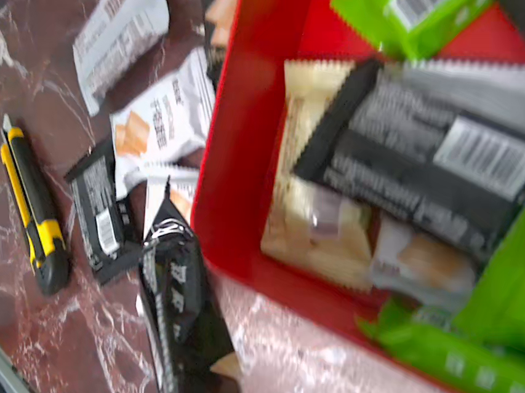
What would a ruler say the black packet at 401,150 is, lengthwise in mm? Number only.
74
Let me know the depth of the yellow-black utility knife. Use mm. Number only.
332
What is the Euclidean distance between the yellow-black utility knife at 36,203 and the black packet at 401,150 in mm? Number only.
274
